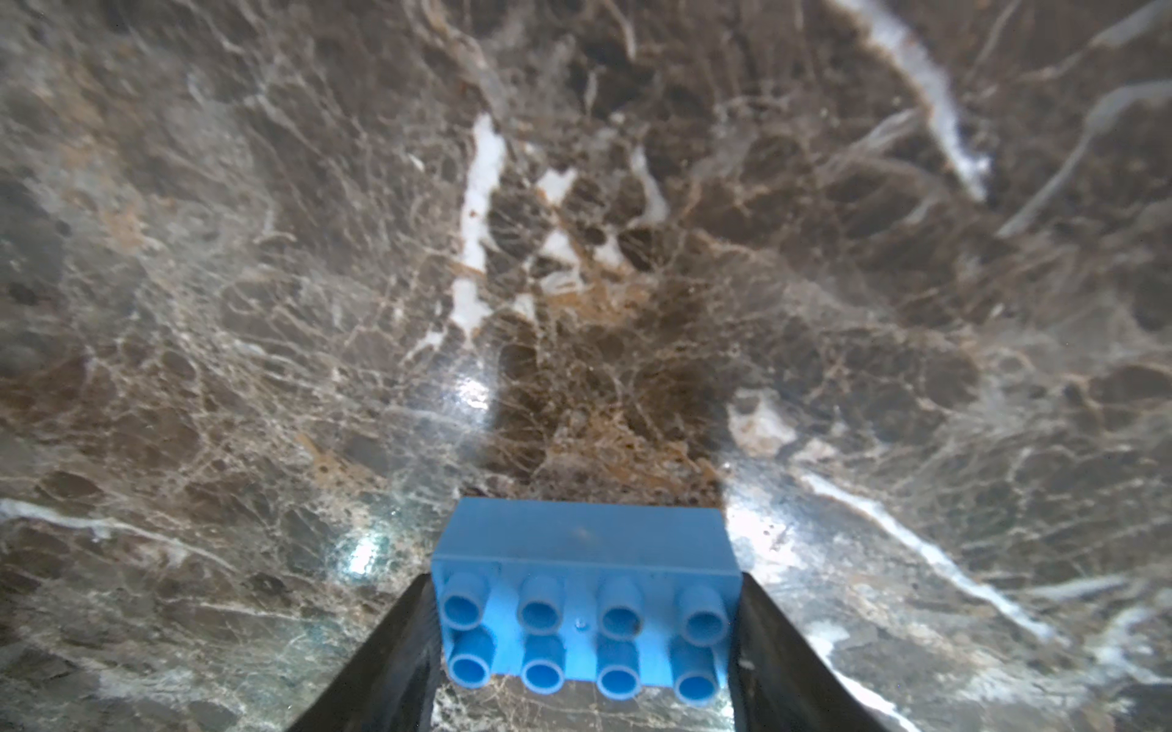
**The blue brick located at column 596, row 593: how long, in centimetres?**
6.0 centimetres.

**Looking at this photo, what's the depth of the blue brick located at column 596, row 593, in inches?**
3.2 inches.

